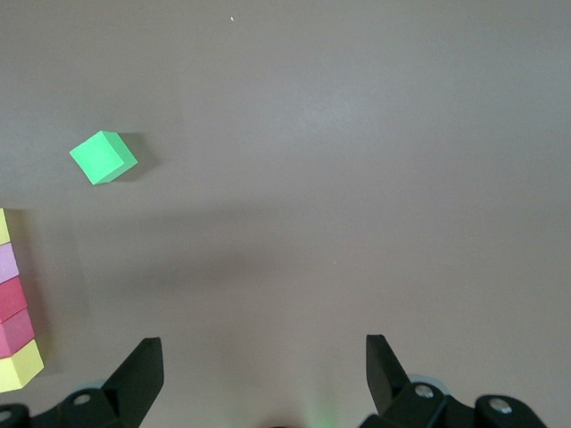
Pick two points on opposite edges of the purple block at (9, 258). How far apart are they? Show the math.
Physical span ~ 6.2 cm
Edges: (9, 242), (9, 278)
Span in the image = 278 - 242 = 36 px
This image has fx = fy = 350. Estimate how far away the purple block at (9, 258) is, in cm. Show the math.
Depth = focal length * physical span / span in the image = 350 * 6.2 / 36 = 60.3 cm
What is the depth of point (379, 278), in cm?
65.2
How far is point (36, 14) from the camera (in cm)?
54.4
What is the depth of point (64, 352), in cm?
64.8
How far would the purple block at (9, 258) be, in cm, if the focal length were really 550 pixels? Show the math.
Depth = focal length * physical span / span in the image = 550 * 6.2 / 36 = 94.7 cm
